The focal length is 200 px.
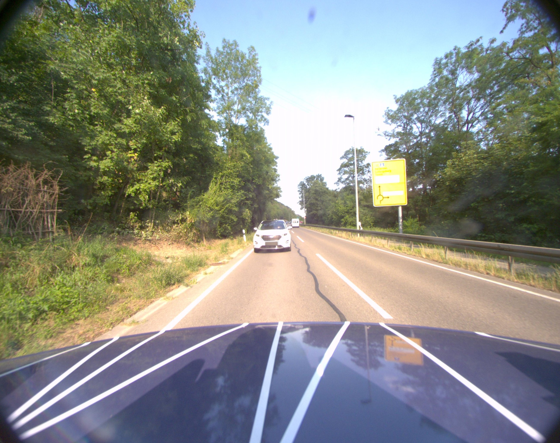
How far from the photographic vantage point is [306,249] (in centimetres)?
1134

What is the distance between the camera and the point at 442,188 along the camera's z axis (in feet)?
38.7

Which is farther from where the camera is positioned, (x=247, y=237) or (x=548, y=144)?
(x=247, y=237)

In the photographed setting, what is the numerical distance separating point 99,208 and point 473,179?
16.5 metres

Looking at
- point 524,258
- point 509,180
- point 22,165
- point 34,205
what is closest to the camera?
point 34,205

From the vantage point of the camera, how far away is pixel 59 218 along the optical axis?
686cm

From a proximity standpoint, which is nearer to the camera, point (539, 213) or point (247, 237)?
point (539, 213)

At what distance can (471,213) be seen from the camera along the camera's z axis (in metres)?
9.49

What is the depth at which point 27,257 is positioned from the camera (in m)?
4.04

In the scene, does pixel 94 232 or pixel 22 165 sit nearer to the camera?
pixel 22 165

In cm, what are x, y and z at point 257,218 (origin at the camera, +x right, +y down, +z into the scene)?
(-302, -65, 2490)

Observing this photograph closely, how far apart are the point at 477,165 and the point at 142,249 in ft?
50.8

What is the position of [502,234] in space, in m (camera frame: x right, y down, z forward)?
(10.03, 0.49, 8.91)

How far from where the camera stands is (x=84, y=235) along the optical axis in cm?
726

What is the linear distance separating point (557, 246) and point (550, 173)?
110 inches

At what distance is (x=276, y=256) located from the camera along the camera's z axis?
31.5 ft

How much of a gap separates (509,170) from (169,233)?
50.5 ft

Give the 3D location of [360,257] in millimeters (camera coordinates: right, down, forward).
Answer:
(3429, 1458, 8528)

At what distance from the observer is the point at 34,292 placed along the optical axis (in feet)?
12.1

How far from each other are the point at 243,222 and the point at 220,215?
250 inches

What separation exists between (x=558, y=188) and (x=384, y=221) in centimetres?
2604

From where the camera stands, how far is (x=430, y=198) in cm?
2584

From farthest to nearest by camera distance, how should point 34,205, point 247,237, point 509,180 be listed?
point 247,237
point 509,180
point 34,205
